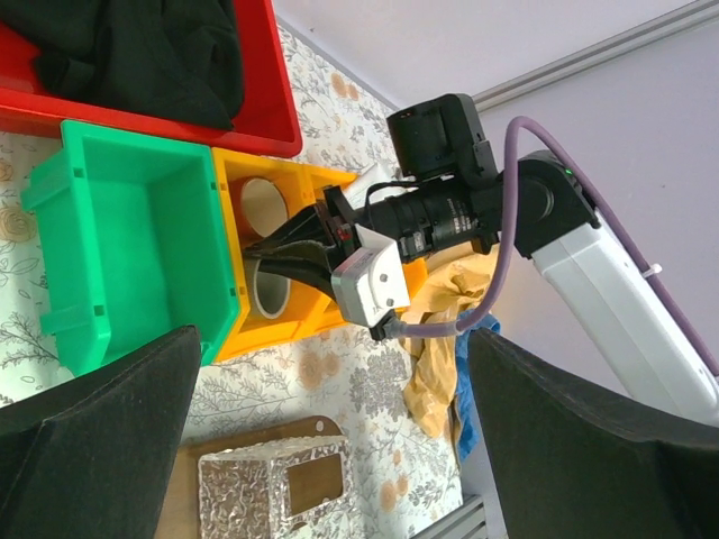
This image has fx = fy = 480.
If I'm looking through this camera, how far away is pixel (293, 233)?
42.7 cm
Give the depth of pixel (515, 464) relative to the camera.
11.1 cm
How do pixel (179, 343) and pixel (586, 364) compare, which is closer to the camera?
pixel (179, 343)
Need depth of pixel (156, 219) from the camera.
42.1 cm
